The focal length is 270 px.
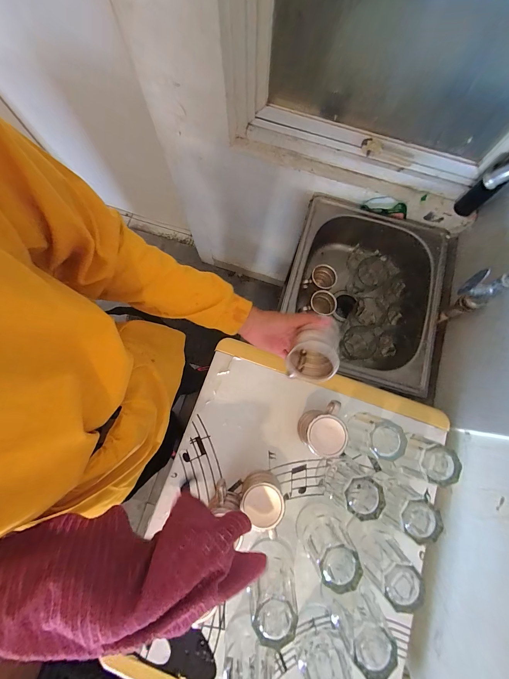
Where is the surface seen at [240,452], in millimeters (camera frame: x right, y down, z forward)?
(-29, 232, 554)

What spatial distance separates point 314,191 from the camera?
0.792 meters

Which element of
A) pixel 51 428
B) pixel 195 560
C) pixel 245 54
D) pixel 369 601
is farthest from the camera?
pixel 245 54

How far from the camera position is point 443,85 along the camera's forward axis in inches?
22.11

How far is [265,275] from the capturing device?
144.7 cm

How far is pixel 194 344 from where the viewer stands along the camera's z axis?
1350mm

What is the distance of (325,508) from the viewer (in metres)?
0.516

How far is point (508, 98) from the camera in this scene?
1.768 ft

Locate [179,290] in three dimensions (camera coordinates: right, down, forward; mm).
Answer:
(-106, -69, 382)

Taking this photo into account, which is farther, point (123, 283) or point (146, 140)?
point (146, 140)

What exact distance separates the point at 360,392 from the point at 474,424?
22.2cm

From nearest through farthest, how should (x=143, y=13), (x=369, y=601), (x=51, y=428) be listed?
(x=51, y=428), (x=369, y=601), (x=143, y=13)

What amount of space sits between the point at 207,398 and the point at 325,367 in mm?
266

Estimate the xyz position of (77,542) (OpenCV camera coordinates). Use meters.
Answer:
(-0.188, 0.217, 0.288)

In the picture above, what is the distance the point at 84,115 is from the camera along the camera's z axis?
81.8 cm

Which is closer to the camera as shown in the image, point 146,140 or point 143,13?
point 143,13

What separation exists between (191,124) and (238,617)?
3.599ft

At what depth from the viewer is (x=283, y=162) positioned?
2.507 ft

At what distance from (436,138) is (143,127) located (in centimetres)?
77.9

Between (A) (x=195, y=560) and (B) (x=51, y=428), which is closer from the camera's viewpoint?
(B) (x=51, y=428)

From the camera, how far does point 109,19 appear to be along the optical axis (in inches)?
22.38

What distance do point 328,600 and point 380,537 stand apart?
6.04 inches

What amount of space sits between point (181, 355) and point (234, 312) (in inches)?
7.02
